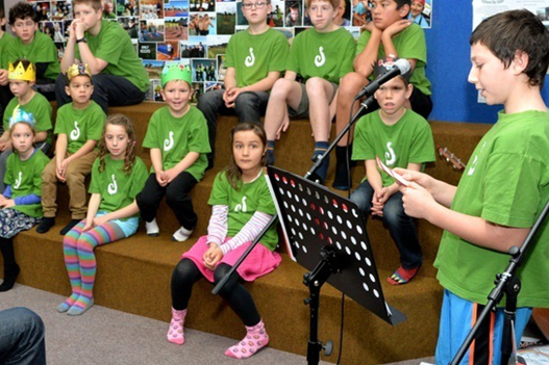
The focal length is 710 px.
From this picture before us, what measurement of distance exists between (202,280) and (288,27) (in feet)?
6.31

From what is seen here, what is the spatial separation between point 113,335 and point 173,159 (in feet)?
3.46

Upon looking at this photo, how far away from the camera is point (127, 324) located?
3.71 metres

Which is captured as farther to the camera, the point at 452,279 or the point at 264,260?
the point at 264,260

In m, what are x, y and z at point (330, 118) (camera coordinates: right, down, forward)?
(0.32, -0.38, 4.16)

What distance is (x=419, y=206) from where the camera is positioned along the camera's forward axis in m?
2.05

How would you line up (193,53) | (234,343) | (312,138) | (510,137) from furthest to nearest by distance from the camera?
1. (193,53)
2. (312,138)
3. (234,343)
4. (510,137)

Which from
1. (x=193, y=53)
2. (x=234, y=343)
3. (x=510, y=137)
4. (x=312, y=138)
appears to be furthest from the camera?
(x=193, y=53)

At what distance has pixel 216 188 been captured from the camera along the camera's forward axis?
3.67m

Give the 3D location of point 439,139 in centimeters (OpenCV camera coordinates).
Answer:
(87, -23, 392)

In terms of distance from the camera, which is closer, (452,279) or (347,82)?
(452,279)

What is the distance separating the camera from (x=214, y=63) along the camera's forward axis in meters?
5.00

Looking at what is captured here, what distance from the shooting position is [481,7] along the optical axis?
4100mm

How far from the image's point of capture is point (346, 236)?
2.10m

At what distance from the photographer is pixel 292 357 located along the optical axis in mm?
3391

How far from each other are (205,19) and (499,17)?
3199 mm

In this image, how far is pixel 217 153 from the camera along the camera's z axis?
456 cm

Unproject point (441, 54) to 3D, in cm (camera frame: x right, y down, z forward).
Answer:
(97, -76, 427)

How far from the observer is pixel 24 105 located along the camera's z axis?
14.9 ft

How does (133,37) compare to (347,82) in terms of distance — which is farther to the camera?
(133,37)

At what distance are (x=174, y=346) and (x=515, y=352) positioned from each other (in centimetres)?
214

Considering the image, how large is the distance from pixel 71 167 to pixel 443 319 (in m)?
2.61

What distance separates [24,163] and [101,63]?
945mm
